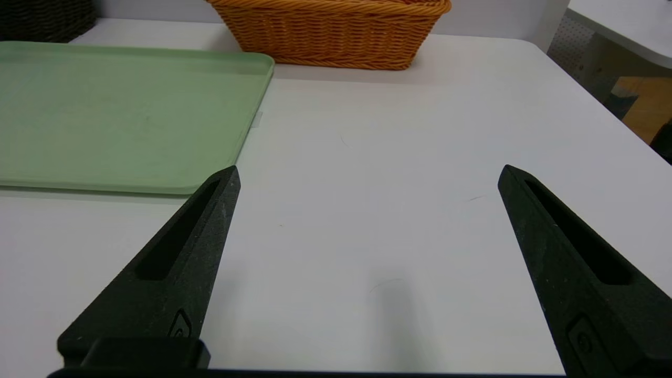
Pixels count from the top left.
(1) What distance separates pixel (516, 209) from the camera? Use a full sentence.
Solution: Along the camera's viewing axis, pixel (516, 209) is 10.7 cm out.
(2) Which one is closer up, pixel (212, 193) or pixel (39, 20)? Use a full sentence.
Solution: In the comparison between pixel (212, 193) and pixel (39, 20), the closer to the camera is pixel (212, 193).
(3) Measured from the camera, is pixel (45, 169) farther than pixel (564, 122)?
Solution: No.
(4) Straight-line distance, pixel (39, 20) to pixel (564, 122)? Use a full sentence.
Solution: A straight line from pixel (39, 20) to pixel (564, 122) would be 66.0 cm long.
